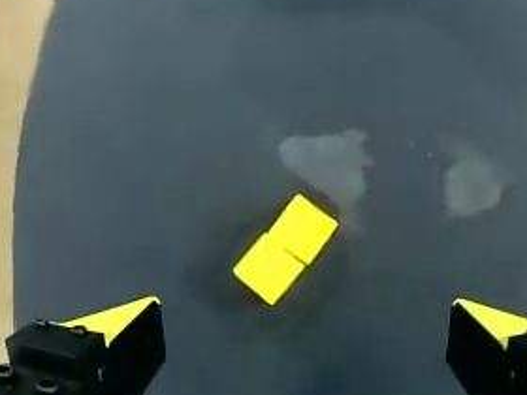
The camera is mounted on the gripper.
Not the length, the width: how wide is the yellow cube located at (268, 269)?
3 cm.
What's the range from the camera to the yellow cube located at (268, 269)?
22 cm.
